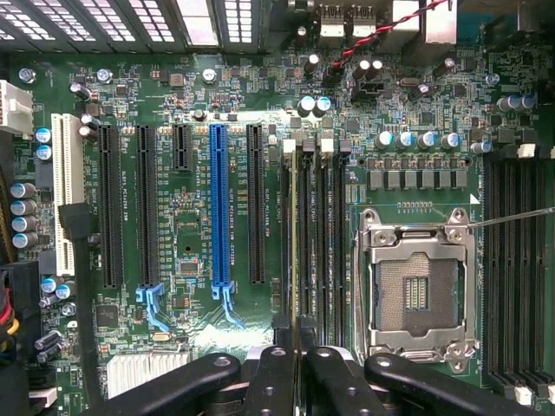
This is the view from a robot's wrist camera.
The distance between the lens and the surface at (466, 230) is 20.6 cm.
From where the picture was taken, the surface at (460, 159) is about 20.7 cm away.
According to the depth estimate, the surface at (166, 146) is 19.5 cm from the camera.
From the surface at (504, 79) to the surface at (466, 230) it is 9.6 cm.
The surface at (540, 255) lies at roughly 21.0 cm from the camera.
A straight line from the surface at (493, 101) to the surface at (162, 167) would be 20.4 cm long.
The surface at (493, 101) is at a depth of 20.8 cm.
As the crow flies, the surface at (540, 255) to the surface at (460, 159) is 7.9 cm.
